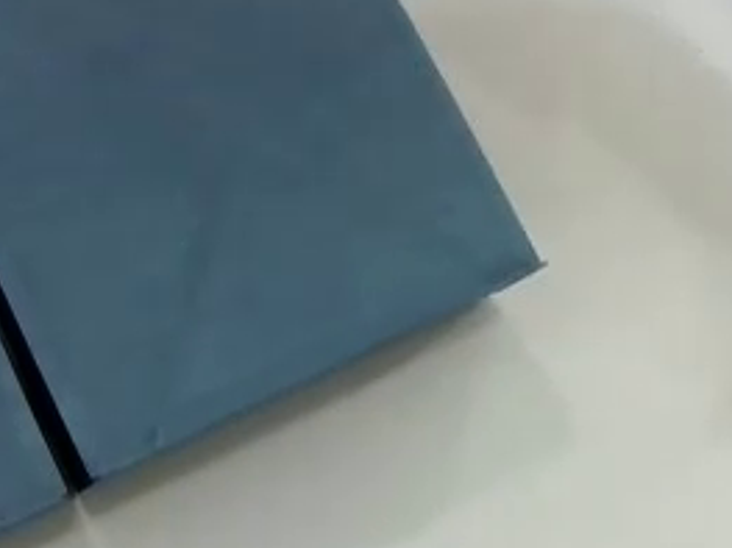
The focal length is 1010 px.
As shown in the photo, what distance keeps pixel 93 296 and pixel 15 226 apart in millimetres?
41

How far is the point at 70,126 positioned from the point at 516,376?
23.5cm

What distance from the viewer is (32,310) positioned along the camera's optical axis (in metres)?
0.367

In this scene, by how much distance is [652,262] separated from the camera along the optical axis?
528 mm

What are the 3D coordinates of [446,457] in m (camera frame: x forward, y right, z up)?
(0.452, 0.037, -0.082)

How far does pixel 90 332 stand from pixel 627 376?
0.867 ft

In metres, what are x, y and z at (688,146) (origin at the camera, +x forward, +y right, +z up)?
(0.577, 0.191, 0.078)

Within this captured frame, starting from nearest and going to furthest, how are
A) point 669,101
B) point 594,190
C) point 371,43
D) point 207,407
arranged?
1. point 207,407
2. point 371,43
3. point 594,190
4. point 669,101

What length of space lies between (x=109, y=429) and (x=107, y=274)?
6.1cm

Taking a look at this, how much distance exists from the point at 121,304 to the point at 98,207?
0.133 feet

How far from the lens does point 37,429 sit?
1.167 feet

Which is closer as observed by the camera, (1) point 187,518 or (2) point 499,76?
(1) point 187,518

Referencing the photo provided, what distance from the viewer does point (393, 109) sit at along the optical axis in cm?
44.0

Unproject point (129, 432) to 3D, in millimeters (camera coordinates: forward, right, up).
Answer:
(366, -88, -59)

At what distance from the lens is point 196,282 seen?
0.391 metres

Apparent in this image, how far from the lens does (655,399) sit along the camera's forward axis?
48.8cm

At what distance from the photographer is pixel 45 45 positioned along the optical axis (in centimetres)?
39.8

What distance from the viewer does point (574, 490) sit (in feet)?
1.497

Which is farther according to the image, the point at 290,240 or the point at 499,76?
the point at 499,76

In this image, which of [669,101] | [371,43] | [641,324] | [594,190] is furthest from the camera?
[669,101]

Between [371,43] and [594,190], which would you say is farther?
[594,190]

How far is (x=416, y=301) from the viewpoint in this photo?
0.417 m

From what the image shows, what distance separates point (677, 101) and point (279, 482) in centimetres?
34.0
